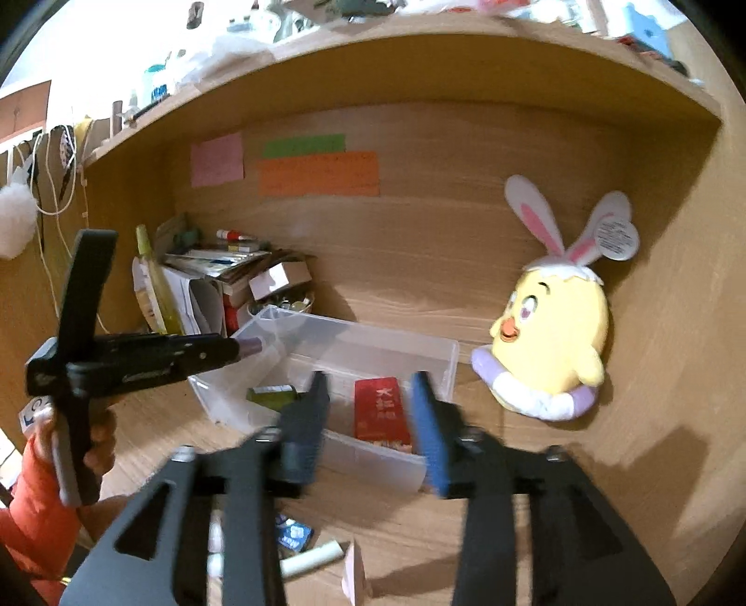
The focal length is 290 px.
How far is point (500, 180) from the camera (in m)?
0.306
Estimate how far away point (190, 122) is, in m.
0.257
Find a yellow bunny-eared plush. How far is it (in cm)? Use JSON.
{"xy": [550, 333], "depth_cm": 23.3}
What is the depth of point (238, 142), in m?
0.394
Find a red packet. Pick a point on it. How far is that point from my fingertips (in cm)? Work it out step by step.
Where the fingertips would meet: pixel (370, 389), depth ≈ 12.9 cm
Red packet: pixel (379, 413), depth ≈ 30.4 cm
Forward = object depth − fingertip depth = 30.4 − 12.9 = 17.5 cm
Right of the fingertips ≈ 1.2 cm
Down from the fingertips ≈ 7.8 cm
Straight-line distance = √(forward² + right² + down²) = √(17.5² + 1.2² + 7.8²) = 19.2 cm
